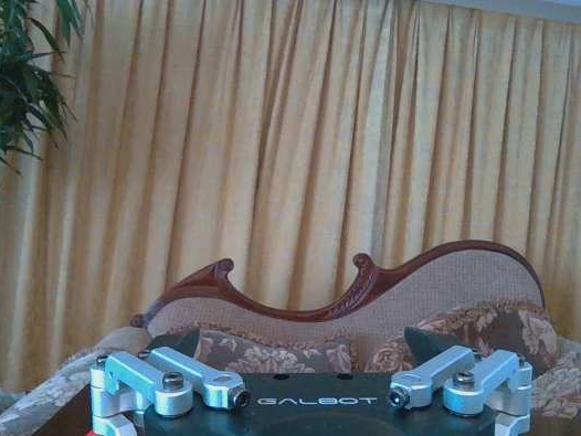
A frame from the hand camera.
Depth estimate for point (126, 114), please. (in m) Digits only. 2.22
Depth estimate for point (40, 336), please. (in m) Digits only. 2.14
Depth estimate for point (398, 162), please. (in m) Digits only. 2.39
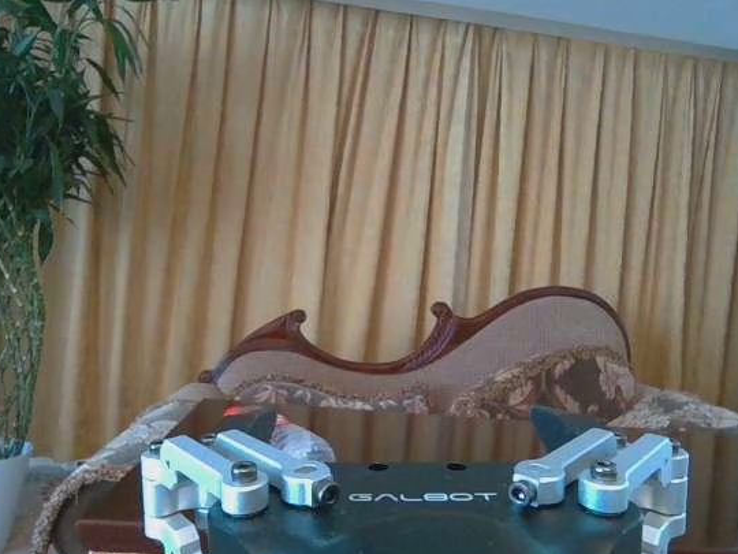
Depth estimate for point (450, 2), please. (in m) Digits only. 2.41
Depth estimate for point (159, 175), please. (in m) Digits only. 2.53
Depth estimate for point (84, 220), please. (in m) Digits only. 2.47
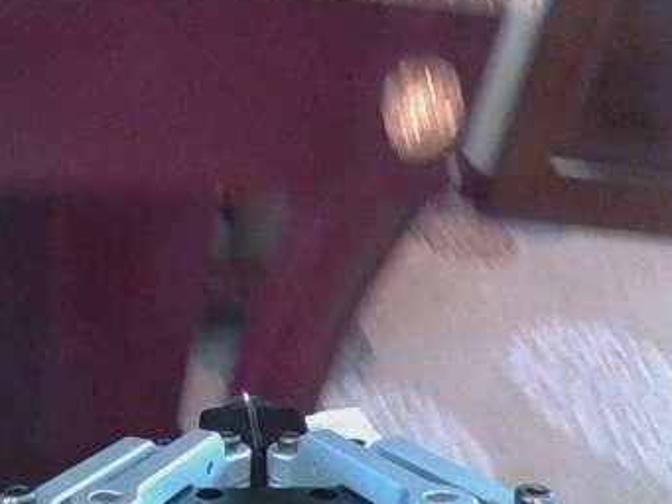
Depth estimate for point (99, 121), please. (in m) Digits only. 0.38
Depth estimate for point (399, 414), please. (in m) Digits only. 1.30
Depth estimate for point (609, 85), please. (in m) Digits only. 1.87
